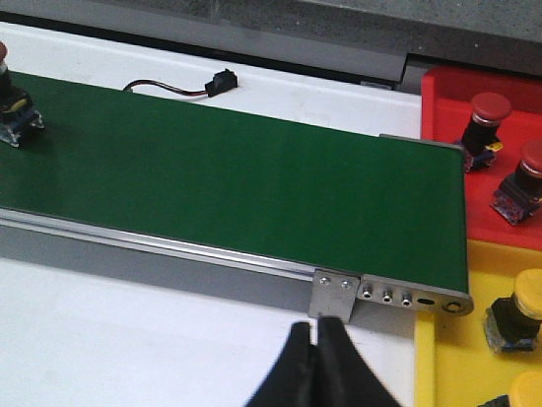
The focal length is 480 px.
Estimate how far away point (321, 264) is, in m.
0.345
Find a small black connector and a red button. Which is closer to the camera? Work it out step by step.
Small black connector: pixel (224, 81), depth ≈ 56.1 cm
Red button: pixel (491, 105), depth ≈ 46.2 cm
Depths: 46.2 < 56.1
Answer: red button
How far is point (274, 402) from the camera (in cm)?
7.8
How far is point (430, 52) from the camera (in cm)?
54.1
